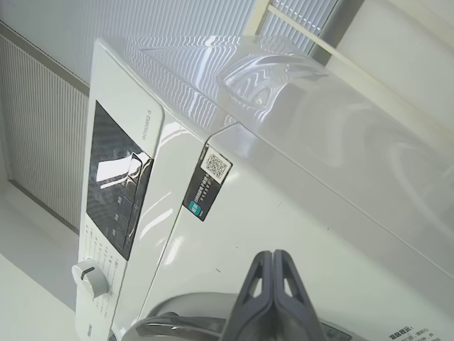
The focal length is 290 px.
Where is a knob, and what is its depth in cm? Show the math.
Position in the image: (90, 279)
Opposite edges: (79, 261), (100, 295)
Span in the image = √((100 − 79)² + (295 − 261)²) = 40 px
Actual span ≈ 5.3 cm
Distance from the camera = focal length × actual span ÷ span in the image = 290 × 5.3 ÷ 40 = 38.4 cm
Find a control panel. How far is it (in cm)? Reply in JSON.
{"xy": [116, 183], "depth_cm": 27.4}
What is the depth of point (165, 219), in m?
0.259
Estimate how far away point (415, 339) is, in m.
0.197
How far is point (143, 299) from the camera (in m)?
0.344
